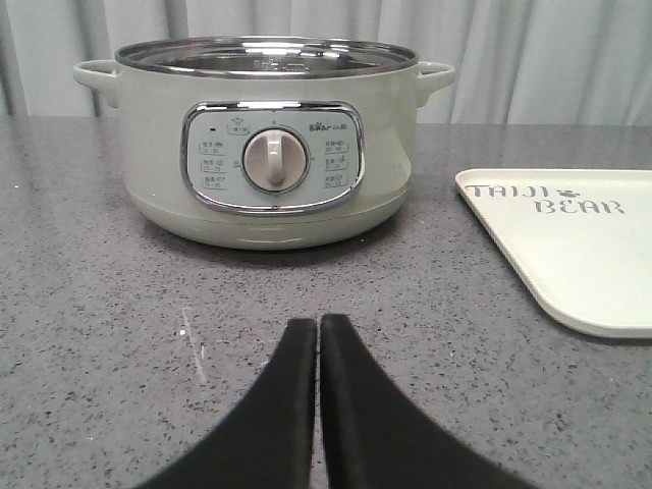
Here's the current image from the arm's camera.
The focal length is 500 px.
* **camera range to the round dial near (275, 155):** 30.9 centimetres.
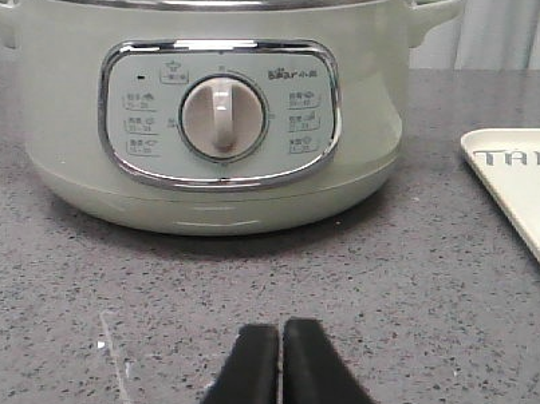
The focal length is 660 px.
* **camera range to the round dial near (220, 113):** 30.9 centimetres.
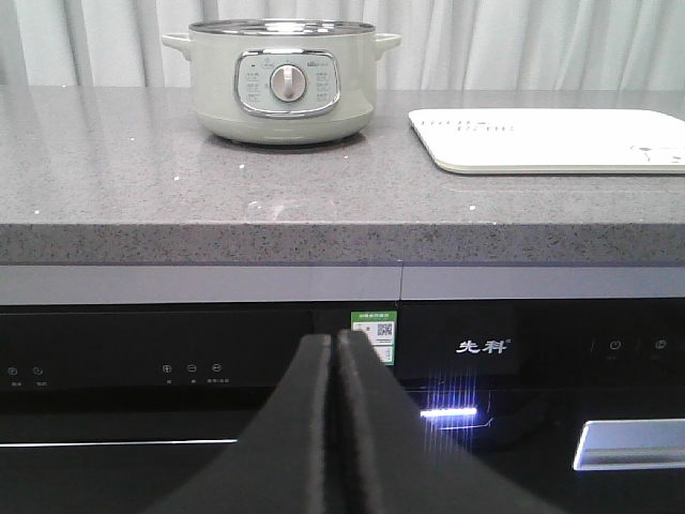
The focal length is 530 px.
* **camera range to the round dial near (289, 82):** 58.5 centimetres.
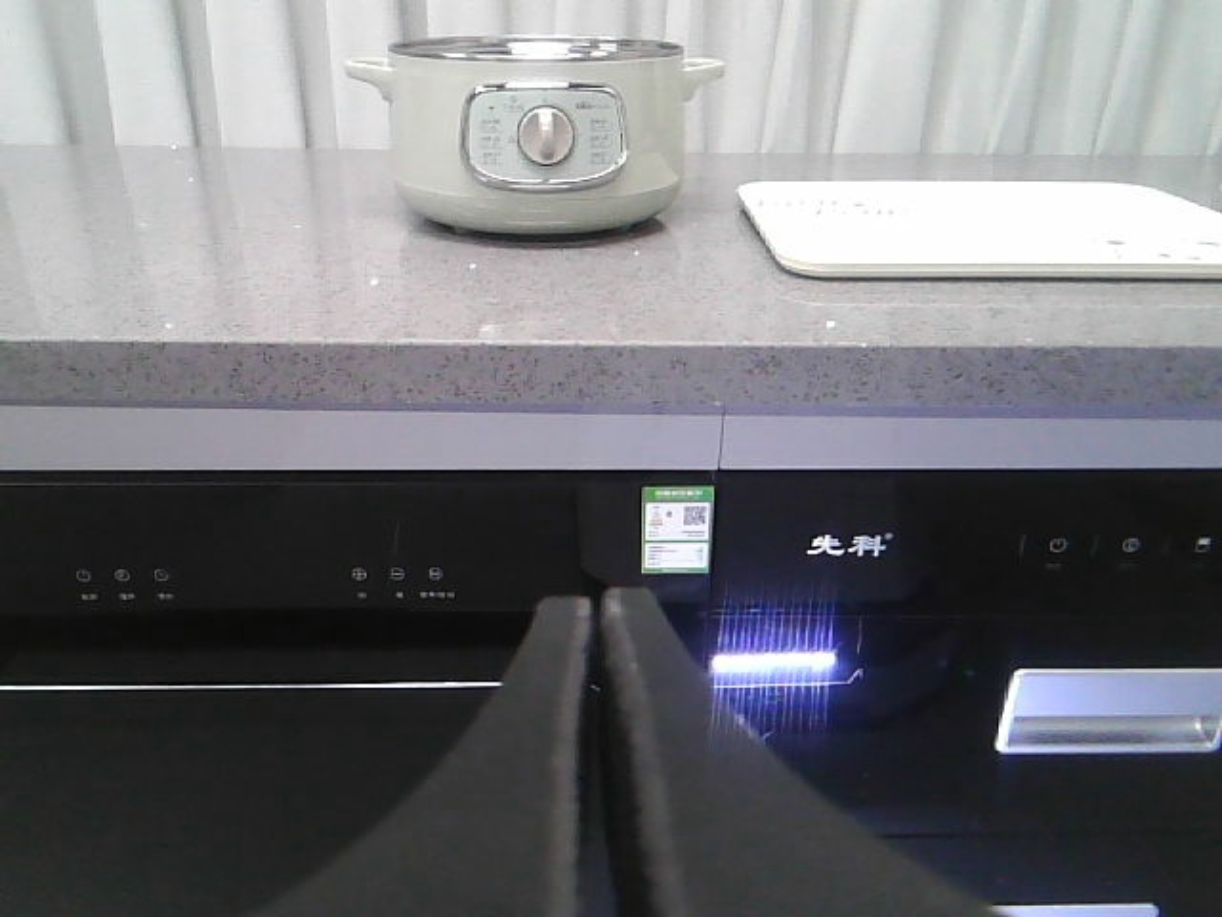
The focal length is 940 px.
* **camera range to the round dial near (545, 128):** 66.4 centimetres.
